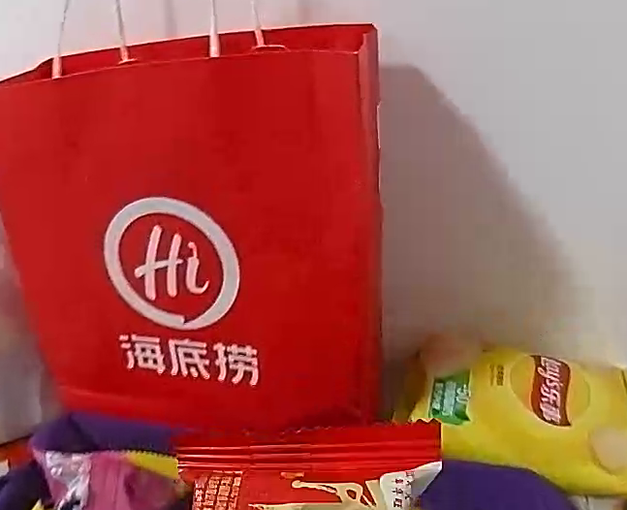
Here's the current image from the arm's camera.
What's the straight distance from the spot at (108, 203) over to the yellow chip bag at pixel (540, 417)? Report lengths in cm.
The Euclidean distance from the spot at (108, 203) to the yellow chip bag at pixel (540, 417) measures 30 cm.

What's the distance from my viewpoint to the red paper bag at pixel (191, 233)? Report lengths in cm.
From the lens, the red paper bag at pixel (191, 233) is about 32 cm away.

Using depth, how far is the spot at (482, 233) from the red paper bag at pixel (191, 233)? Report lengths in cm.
The estimated distance from the red paper bag at pixel (191, 233) to the spot at (482, 233) is 20 cm.

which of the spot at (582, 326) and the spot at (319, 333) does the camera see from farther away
Of the spot at (582, 326) and the spot at (319, 333), the more distant from the viewpoint is the spot at (582, 326).

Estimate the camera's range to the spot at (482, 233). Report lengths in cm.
In this image, the depth of the spot at (482, 233) is roughly 41 cm.

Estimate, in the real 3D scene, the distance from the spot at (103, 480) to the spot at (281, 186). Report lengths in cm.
The direct distance between the spot at (103, 480) and the spot at (281, 186) works out to 18 cm.

